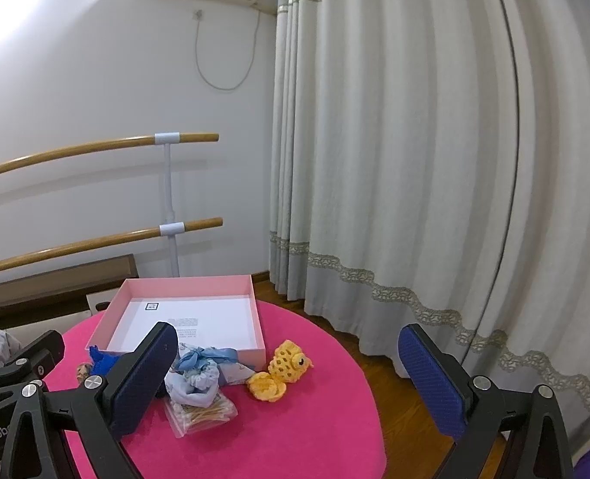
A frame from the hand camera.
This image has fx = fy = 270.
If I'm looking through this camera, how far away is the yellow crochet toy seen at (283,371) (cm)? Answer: ~29.5 centimetres
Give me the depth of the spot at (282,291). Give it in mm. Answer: ~1683 millimetres
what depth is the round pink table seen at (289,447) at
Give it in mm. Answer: ~219 millimetres
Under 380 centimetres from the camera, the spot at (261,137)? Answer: yes
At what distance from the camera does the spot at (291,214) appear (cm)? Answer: ~142.8 centimetres
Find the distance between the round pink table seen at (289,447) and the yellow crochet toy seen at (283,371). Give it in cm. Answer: ~9.6 centimetres
